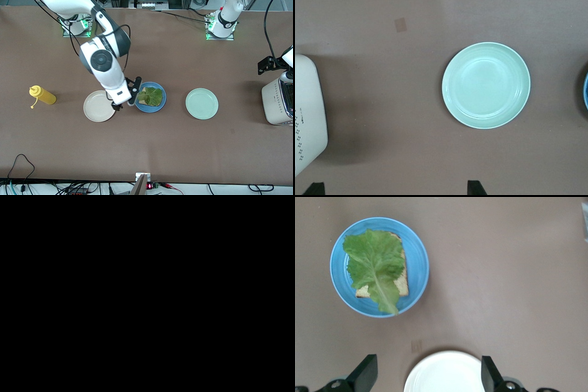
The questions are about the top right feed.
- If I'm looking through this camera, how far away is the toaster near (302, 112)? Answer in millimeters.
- 472 mm
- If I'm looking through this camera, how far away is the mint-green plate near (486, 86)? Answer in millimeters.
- 559 mm
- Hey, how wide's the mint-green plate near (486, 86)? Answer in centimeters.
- 20.1 cm
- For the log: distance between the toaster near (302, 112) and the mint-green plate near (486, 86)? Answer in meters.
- 0.401 m
